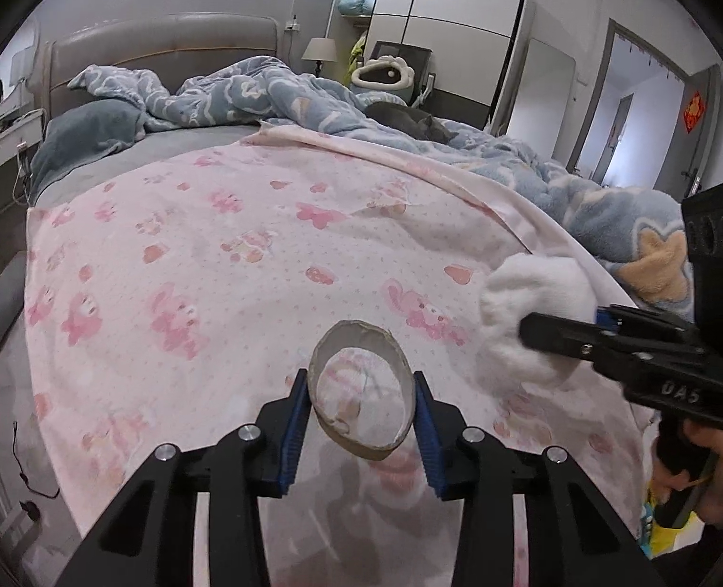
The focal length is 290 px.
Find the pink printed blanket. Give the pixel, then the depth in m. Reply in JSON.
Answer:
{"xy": [210, 255], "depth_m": 0.245}

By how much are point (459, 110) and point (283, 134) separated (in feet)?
5.751

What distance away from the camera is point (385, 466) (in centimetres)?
13.9

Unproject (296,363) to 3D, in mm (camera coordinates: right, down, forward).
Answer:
(-42, 45, 179)

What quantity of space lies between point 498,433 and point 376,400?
8.5cm

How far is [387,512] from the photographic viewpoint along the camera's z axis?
4.68 inches

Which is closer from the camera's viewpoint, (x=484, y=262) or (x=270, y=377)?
(x=270, y=377)

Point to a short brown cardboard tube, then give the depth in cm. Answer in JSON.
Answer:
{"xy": [360, 386], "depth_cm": 17.6}

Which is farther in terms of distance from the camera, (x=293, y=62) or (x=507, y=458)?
(x=293, y=62)

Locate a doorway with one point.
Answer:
(643, 113)

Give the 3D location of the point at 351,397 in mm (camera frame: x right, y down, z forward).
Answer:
(-6, 63, 169)

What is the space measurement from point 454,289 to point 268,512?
23.7 cm

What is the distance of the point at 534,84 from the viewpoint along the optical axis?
1.498 metres

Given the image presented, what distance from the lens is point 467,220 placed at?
299 mm

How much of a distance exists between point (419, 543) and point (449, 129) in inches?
40.18

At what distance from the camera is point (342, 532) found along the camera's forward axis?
0.352ft

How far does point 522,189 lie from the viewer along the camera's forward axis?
293 mm

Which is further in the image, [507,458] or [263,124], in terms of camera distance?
[263,124]

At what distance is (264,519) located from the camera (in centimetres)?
10.5

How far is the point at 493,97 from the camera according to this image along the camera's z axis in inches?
58.38
